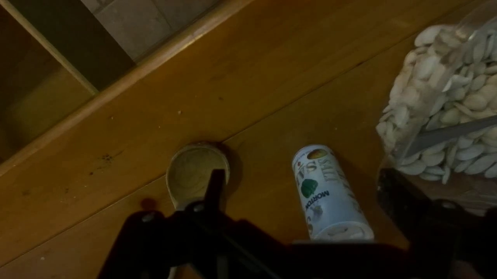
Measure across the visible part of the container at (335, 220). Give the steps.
Physical size ≈ 3.9 cm
Edge pixels: (303, 210), (350, 187)
Apparent size = √((350 − 303)² + (210 − 187)²) = 52 px
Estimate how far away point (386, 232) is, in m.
0.312
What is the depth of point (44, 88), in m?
0.486
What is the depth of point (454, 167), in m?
0.222
